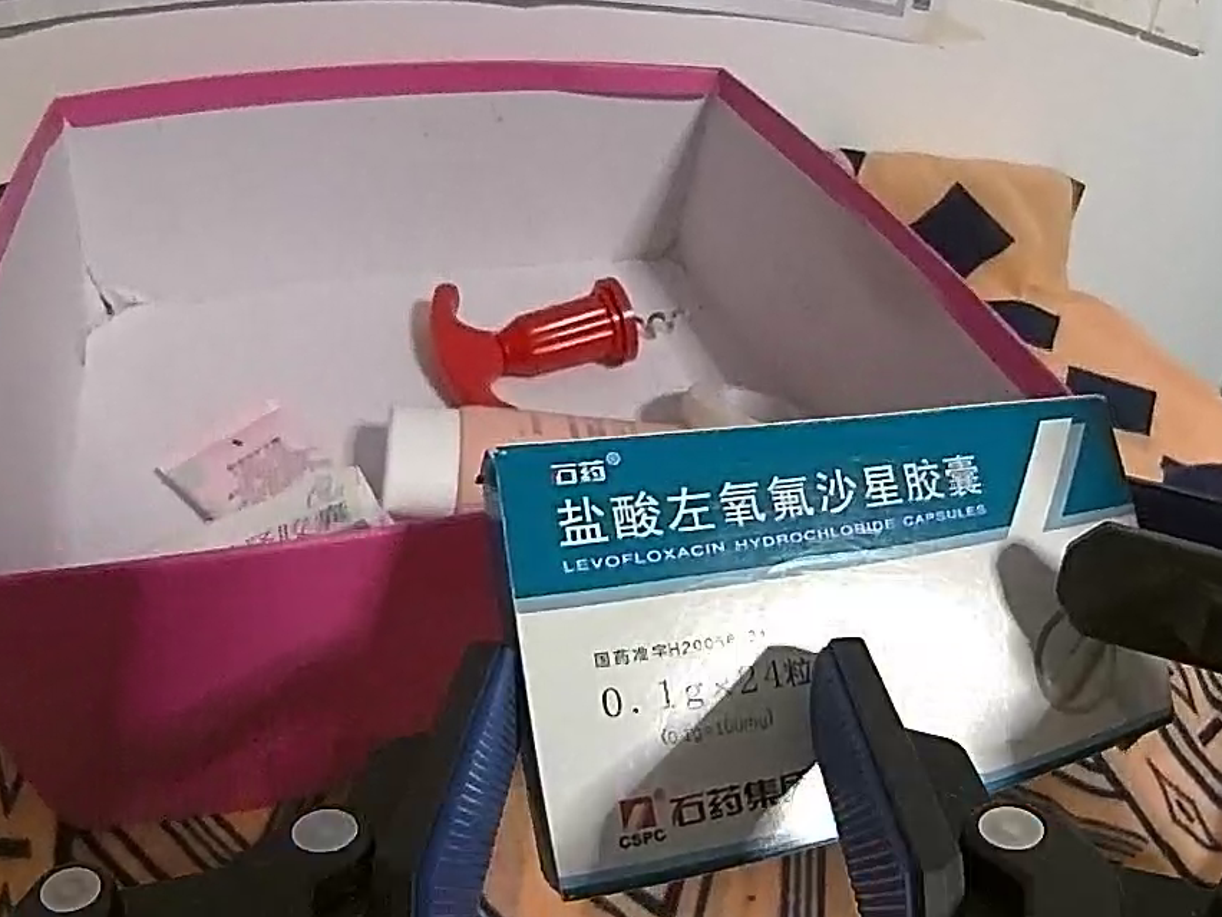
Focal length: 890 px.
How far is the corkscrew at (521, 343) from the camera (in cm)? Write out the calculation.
Physical size: about 8.9 cm
Opposite edges: (419, 348), (640, 338)
Size in pixels = sqrt((640 - 419)^2 + (348 - 338)^2) = 221 px
Distance from the camera = focal length * physical size / size in pixels = 890 * 8.9 / 221 = 35.8 cm
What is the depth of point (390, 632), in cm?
17.2
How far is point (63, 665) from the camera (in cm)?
14.1
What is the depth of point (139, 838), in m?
0.18
